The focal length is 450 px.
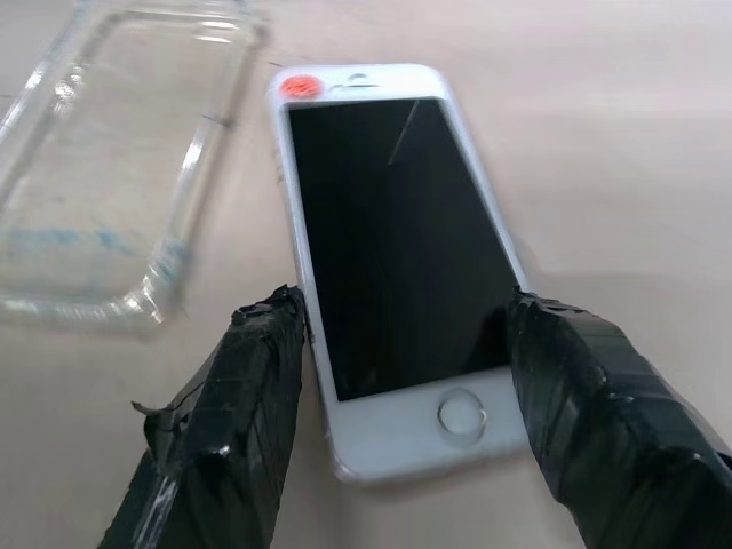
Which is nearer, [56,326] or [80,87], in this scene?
[56,326]

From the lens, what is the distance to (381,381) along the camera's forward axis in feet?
0.313

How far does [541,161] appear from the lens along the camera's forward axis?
137 mm

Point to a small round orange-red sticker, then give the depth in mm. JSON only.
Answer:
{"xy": [300, 86], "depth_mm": 142}

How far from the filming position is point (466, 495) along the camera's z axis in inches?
3.54

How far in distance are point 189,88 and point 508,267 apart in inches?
4.54

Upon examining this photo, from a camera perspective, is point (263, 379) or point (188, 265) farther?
point (188, 265)

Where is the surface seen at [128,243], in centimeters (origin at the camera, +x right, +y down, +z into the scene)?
(-6.0, -0.8, 11.7)

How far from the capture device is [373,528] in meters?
0.086

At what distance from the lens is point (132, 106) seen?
0.142 meters

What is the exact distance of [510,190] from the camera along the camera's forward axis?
0.131m

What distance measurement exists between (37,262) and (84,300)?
0.019 meters

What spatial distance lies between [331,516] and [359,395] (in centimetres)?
2.4

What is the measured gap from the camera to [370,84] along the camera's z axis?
145mm

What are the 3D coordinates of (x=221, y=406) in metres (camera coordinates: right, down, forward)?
(-0.019, 0.018, 0.061)

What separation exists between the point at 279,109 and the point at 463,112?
2.30 inches

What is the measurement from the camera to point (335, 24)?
0.532 ft

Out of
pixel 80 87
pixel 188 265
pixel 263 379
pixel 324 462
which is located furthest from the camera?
pixel 80 87

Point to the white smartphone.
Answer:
[395, 245]
